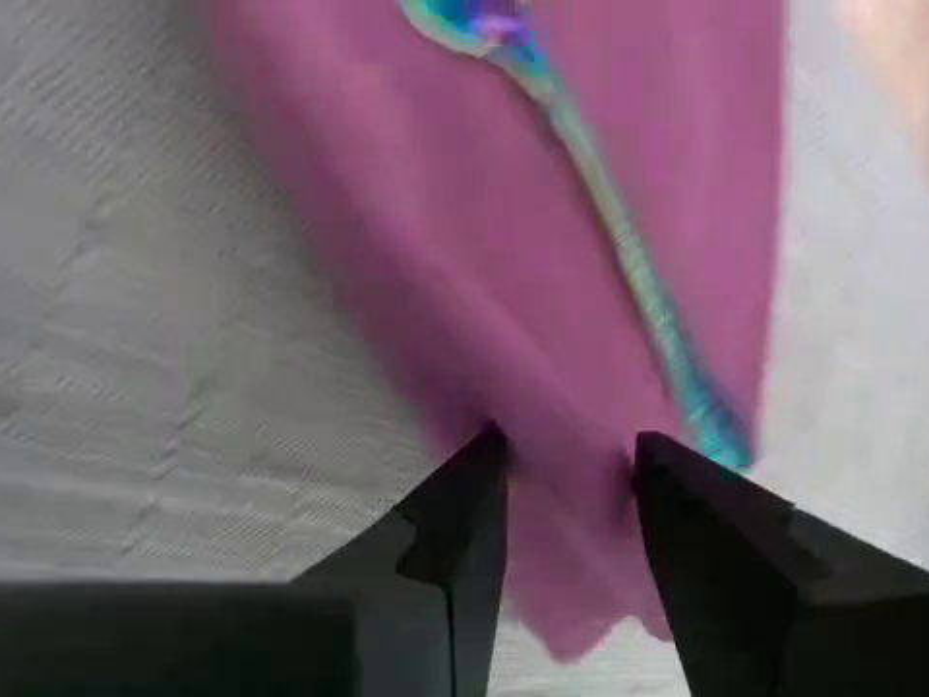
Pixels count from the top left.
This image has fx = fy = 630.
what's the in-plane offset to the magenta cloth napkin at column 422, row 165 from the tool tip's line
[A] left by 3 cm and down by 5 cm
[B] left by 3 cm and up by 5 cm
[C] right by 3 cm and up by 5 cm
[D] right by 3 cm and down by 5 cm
B

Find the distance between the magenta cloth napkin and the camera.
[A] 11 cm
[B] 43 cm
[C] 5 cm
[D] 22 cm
A

